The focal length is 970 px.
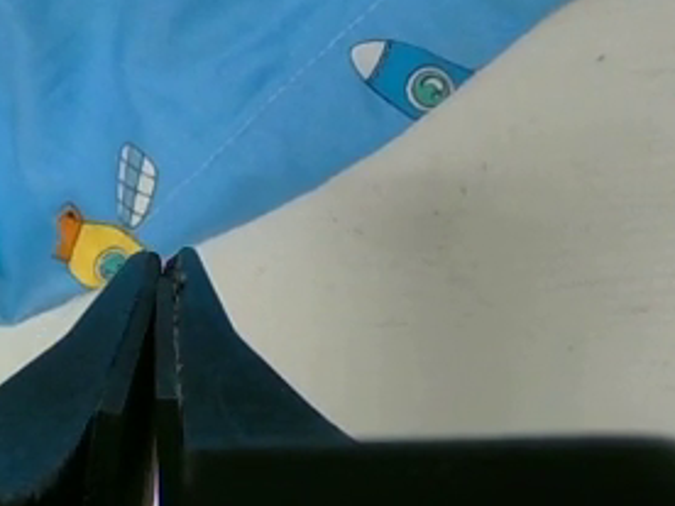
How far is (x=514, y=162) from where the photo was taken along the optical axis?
0.234 m

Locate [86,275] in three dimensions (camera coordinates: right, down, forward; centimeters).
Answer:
(-7.3, 0.7, 27.8)

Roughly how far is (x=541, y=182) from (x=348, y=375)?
84 millimetres

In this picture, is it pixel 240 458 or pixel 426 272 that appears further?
pixel 426 272

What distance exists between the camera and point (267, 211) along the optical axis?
0.263 m

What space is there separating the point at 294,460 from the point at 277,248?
23.8 cm

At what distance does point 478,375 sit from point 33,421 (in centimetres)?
19.7

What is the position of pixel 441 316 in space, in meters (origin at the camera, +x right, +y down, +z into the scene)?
(0.026, 0.016, 0.263)

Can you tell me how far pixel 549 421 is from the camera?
10.49 inches

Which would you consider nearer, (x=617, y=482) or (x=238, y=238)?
(x=617, y=482)

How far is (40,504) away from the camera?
0.145ft

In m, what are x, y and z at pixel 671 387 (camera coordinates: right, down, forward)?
(0.079, 0.031, 0.250)

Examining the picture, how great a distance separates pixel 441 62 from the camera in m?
0.226

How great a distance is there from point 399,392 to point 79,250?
0.324 ft

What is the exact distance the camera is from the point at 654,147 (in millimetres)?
224

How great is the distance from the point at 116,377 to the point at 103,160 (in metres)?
0.173

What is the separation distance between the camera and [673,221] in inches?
9.05

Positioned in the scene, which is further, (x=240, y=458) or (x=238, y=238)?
(x=238, y=238)

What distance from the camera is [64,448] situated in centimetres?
7.4

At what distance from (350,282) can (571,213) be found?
0.063 metres

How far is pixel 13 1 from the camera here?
240 mm
